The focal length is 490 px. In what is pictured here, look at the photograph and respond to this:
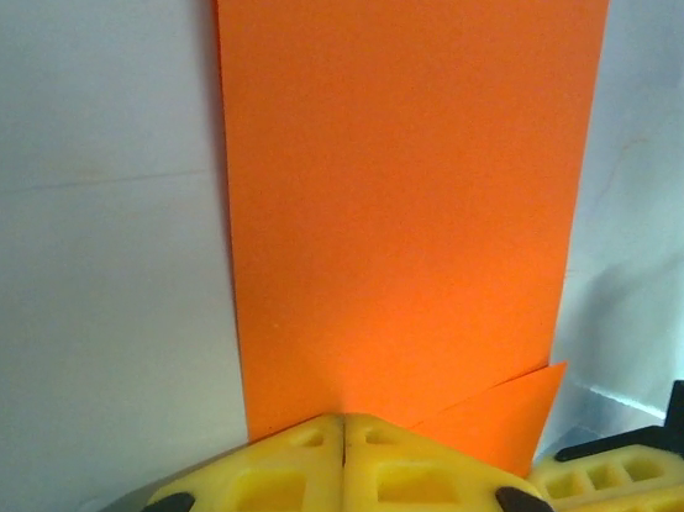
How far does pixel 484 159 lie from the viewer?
0.350 feet

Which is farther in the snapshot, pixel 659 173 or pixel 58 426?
pixel 659 173

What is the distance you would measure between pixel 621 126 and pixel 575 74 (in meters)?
0.038

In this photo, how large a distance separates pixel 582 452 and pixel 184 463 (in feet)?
0.452

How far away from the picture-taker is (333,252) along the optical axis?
83 mm

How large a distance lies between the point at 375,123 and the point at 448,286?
42mm

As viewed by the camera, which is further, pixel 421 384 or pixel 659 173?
pixel 659 173

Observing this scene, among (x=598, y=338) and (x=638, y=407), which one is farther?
(x=638, y=407)

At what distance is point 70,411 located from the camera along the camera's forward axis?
60mm

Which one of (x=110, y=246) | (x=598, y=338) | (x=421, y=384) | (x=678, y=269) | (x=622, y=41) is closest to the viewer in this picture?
(x=110, y=246)

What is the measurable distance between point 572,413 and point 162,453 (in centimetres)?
15.6

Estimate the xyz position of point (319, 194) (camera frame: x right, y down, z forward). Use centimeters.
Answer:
(-0.4, -1.0, 7.8)

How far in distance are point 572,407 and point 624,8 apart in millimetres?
131

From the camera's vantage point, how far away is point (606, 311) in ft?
0.583

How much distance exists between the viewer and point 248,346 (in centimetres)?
7.5

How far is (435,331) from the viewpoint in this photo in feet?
0.354

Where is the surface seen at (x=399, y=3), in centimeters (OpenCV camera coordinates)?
(1.0, -4.2, 8.1)

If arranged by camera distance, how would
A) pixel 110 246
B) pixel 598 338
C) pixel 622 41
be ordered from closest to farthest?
pixel 110 246, pixel 622 41, pixel 598 338

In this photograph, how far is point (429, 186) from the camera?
96mm

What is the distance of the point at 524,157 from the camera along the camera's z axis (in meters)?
0.117

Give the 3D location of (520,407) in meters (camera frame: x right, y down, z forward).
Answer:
(0.053, 0.045, 0.143)

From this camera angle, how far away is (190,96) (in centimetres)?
6.2

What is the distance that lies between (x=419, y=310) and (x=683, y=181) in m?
0.171
